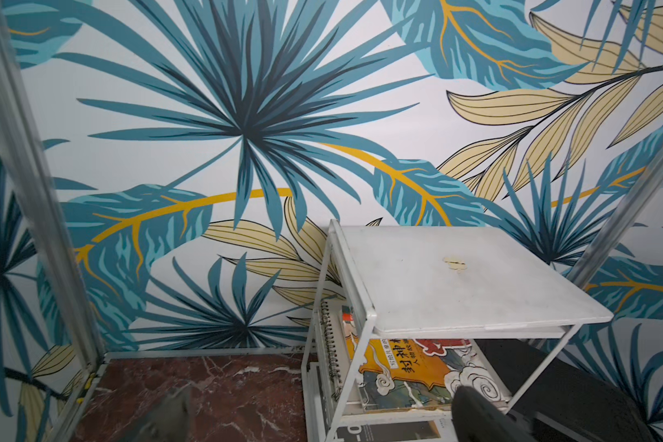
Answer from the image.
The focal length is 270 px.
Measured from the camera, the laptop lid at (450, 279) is 36.3 centimeters away.
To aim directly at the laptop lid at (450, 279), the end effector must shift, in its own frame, down.
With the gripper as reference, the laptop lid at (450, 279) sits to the right.
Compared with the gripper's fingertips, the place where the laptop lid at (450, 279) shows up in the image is higher.
